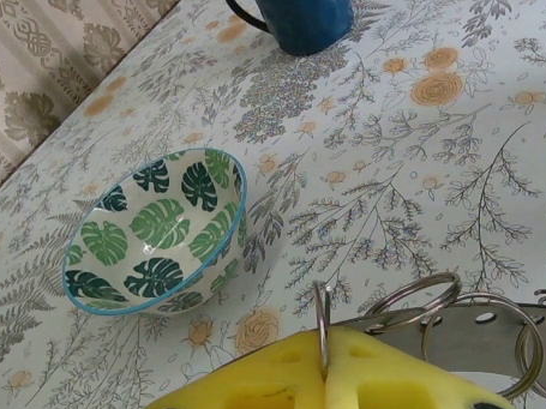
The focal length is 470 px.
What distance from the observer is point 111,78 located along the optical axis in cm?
62.0

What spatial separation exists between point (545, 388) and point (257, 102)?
1.173 feet

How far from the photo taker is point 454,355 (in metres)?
0.109

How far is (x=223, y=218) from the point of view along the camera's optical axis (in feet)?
1.060

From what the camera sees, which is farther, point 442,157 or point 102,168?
point 102,168

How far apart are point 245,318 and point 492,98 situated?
0.732ft

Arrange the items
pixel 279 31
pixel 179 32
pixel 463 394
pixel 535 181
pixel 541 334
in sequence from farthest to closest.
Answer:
1. pixel 179 32
2. pixel 279 31
3. pixel 535 181
4. pixel 541 334
5. pixel 463 394

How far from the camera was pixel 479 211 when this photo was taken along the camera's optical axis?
0.259 m

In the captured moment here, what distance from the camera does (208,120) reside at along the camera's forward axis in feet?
1.471

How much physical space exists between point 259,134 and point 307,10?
127 mm

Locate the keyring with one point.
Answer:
(493, 341)

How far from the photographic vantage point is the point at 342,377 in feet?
0.236

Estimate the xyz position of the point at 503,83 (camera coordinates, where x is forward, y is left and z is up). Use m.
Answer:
(0.318, -0.165, 0.087)

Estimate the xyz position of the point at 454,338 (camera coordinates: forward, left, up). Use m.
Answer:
(0.108, -0.043, -0.032)

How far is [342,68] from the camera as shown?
1.358 ft

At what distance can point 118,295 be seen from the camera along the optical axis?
0.297 meters

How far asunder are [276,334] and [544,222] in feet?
0.518

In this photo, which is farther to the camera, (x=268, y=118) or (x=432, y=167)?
(x=268, y=118)
